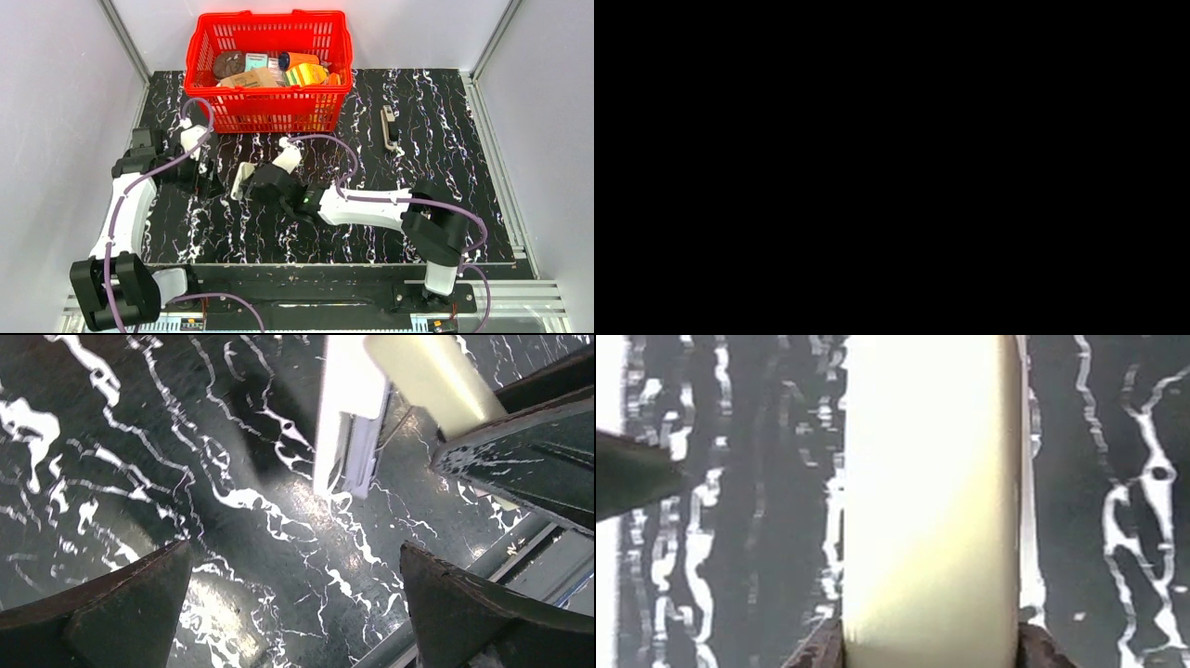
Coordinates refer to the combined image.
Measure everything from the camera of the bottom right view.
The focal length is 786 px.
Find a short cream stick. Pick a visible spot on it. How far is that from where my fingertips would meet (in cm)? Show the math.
Where the fingertips would meet: at (938, 648), depth ≈ 14.9 cm
Short cream stick: at (930, 519), depth ≈ 12.2 cm
Forward = object depth - fingertip depth = 12.2 - 14.9 = -2.7 cm
Right of the fingertips ≈ -0.1 cm
Down from the fingertips ≈ -2.4 cm
Distance = √(forward² + right² + down²) = √((-2.7)² + (-0.1)² + (-2.4)²) = 3.6 cm
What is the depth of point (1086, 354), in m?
0.269
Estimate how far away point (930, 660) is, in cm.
12.1
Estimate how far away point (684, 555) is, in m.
0.453
